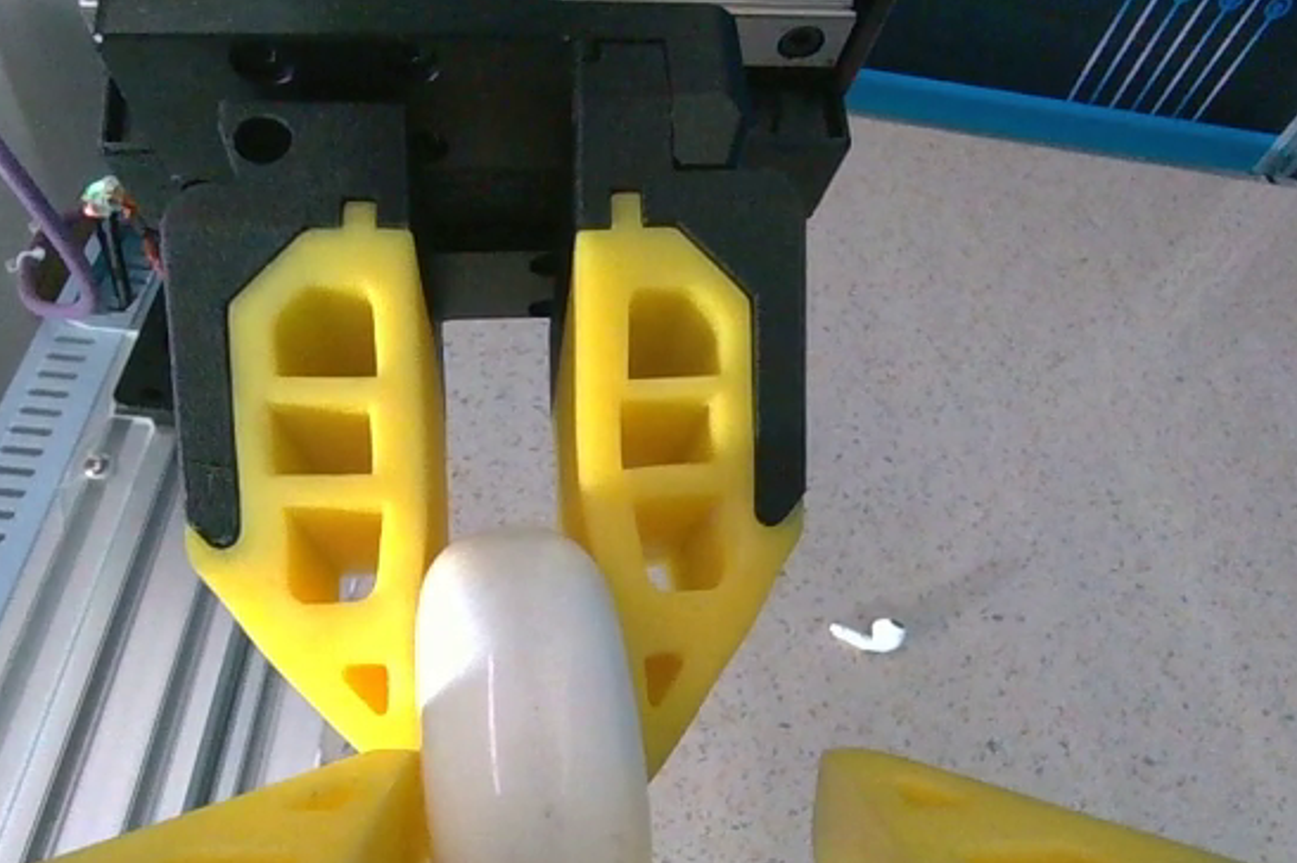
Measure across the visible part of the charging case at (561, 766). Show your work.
Real size ~ 2.0 cm
Endpoints: (423, 779), (642, 759)
Apparent size = sqrt((642 - 423)**2 + (779 - 759)**2) = 220 px
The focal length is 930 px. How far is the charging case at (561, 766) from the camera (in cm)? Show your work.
Distance from the camera = focal length * real size / apparent size = 930 * 2.0 / 220 = 8.5 cm
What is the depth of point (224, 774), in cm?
34.4
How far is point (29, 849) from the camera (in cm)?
32.0
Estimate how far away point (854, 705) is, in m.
0.400
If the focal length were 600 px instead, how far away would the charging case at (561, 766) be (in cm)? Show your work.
Distance from the camera = focal length * real size / apparent size = 600 * 2.0 / 220 = 5.5 cm
